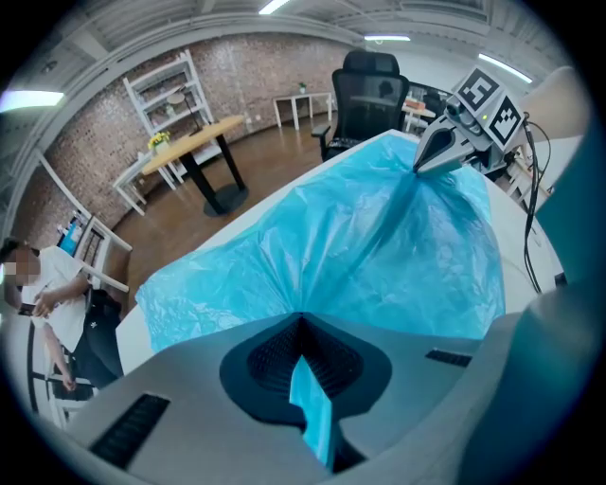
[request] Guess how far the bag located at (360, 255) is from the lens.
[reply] Roughly 14.1 cm.
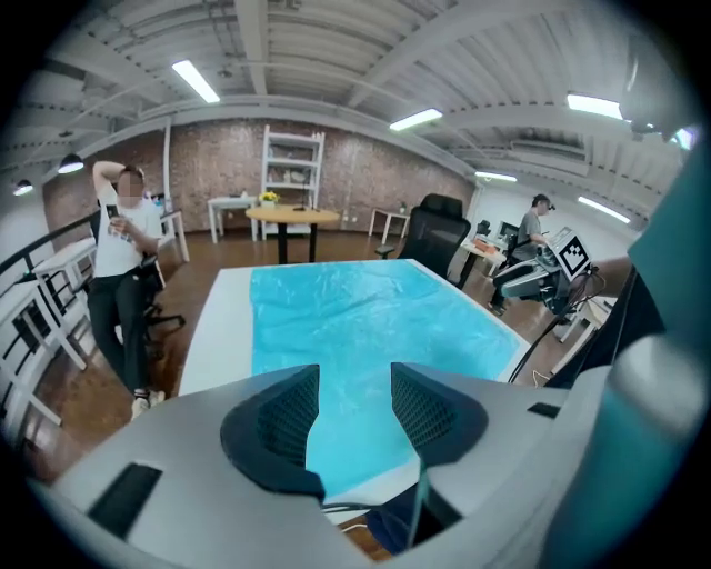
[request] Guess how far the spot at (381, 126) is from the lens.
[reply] Roughly 292.6 cm.
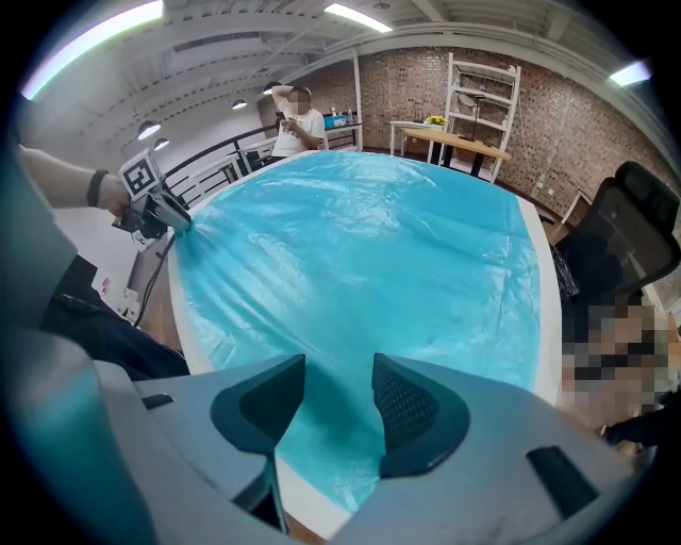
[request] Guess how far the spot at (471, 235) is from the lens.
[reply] Roughly 16.4 cm.
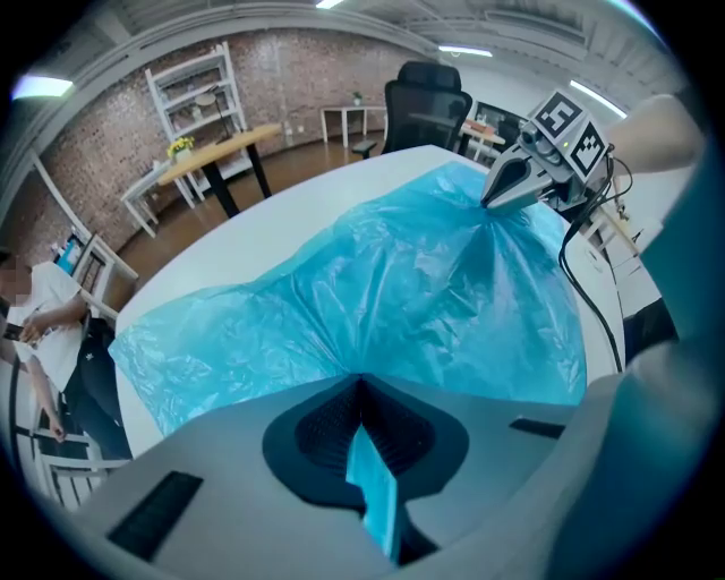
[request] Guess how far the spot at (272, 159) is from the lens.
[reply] Roughly 244.3 cm.
